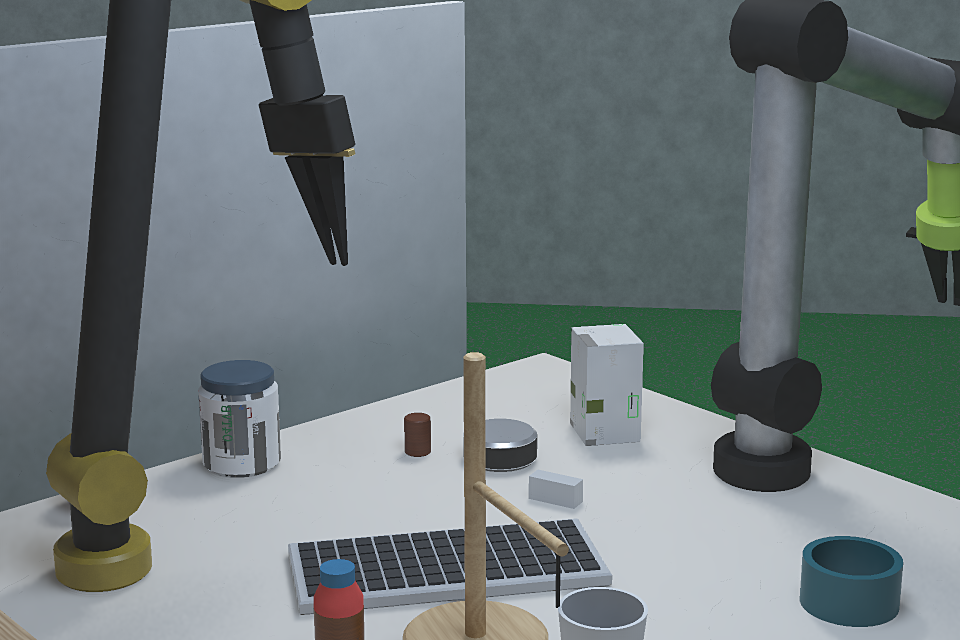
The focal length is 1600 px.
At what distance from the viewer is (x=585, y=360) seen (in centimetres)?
185.3

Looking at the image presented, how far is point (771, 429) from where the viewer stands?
5.738 ft

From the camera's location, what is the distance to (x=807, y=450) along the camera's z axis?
1773 millimetres

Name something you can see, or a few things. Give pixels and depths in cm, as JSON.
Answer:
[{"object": "block", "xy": [556, 489], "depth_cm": 171.5}, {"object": "can", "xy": [509, 445], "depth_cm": 179.6}]

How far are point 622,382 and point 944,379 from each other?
2.590 metres

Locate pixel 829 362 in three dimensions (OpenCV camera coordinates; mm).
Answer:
(954, 116, 4356)

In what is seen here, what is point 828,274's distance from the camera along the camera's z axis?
4748 mm

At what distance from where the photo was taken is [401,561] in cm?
155.4

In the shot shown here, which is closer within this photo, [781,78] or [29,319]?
[781,78]

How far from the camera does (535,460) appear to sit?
183.8 centimetres

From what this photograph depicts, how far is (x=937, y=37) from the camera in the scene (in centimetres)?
450.7

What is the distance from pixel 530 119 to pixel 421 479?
3.028m

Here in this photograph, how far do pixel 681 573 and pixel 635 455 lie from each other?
301 mm

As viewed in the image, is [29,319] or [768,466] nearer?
[768,466]

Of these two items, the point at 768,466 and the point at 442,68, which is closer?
the point at 768,466

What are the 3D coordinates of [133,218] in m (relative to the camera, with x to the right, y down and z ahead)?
(-0.319, -0.093, 1.468)

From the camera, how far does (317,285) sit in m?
2.145

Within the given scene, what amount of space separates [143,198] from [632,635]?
61.1 cm
